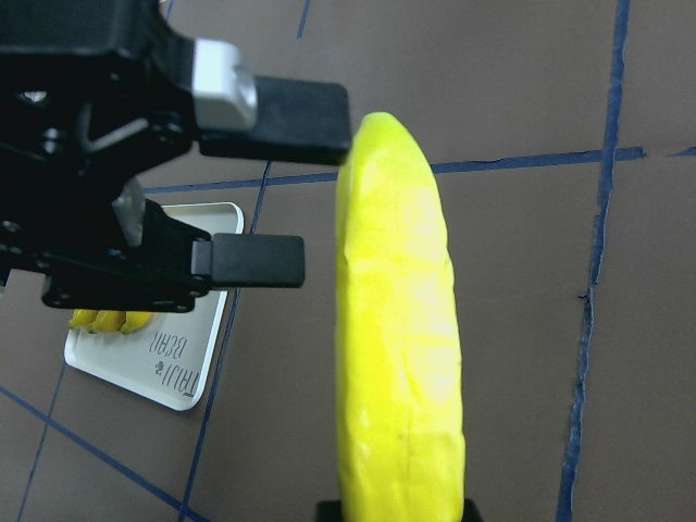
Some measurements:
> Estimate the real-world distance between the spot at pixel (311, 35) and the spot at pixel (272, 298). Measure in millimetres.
352 mm
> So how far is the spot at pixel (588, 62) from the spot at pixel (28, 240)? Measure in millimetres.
423 mm
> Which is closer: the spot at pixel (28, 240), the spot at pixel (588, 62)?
the spot at pixel (28, 240)
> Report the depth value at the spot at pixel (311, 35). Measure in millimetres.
661 mm
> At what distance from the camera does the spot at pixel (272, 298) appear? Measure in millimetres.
575 mm
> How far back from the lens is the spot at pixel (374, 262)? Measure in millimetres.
131 mm
